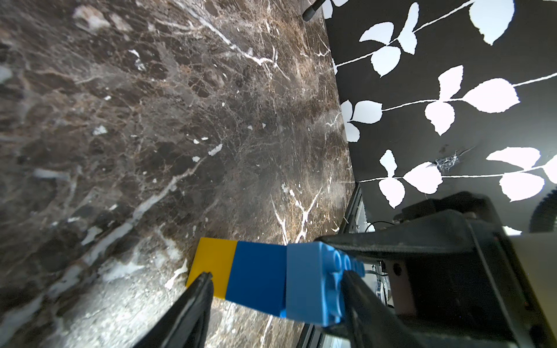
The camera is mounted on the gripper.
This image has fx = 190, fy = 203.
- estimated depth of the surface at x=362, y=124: 68 centimetres
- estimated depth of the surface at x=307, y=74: 40 centimetres
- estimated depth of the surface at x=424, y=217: 11 centimetres
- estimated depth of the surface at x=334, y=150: 50 centimetres
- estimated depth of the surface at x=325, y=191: 41 centimetres
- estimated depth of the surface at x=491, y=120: 52 centimetres
